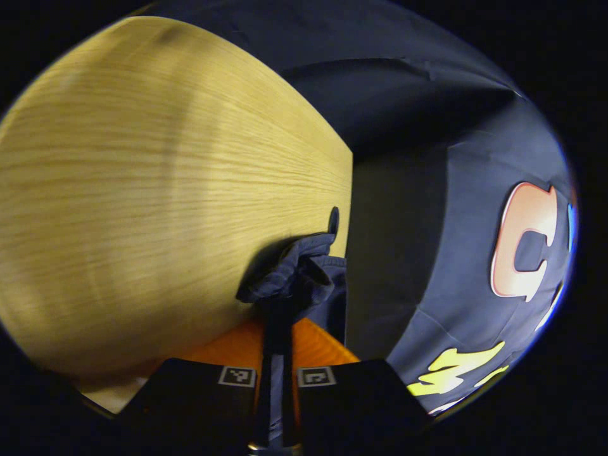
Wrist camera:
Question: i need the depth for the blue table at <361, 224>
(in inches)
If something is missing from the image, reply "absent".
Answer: absent

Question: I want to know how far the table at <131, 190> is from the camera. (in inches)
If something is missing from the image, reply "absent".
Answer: 1.8in, roughly.

